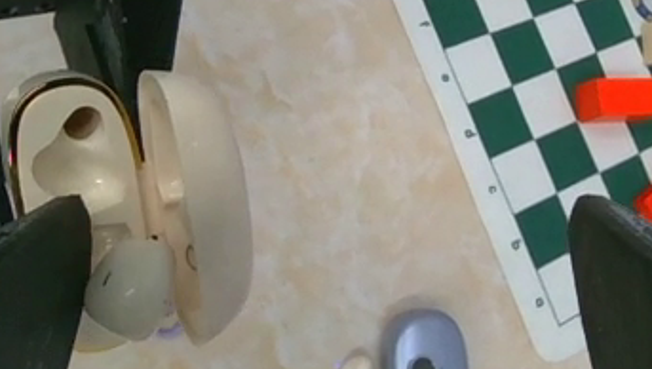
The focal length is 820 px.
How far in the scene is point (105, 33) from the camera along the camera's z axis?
0.172 meters

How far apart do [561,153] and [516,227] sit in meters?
0.061

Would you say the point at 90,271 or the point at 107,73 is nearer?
the point at 90,271

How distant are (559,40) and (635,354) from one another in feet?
1.496

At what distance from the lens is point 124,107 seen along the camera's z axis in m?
0.172

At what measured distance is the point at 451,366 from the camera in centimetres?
46.1

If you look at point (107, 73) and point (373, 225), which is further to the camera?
point (373, 225)

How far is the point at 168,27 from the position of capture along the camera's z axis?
16.9cm

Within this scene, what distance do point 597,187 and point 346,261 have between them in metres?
0.183

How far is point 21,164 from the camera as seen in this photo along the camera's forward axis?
15.0cm

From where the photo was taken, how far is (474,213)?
507 millimetres

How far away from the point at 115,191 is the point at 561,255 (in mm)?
412

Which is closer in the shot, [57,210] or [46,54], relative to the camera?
[57,210]

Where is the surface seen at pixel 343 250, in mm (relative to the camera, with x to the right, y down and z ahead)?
(10, 36, 476)

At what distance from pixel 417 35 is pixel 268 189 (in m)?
0.137

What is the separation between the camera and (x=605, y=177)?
1.773ft

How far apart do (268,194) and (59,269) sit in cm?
33.1

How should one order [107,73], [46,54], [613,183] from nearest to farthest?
[107,73], [46,54], [613,183]

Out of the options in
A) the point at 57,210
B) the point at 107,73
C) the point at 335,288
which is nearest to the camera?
the point at 57,210

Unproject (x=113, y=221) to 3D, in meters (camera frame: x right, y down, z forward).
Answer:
(-0.040, 0.007, 0.159)

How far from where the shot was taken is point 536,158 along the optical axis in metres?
0.525

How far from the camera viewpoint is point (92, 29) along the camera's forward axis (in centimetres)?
18.0

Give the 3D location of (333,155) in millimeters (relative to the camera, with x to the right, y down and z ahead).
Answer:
(5, -18, 481)
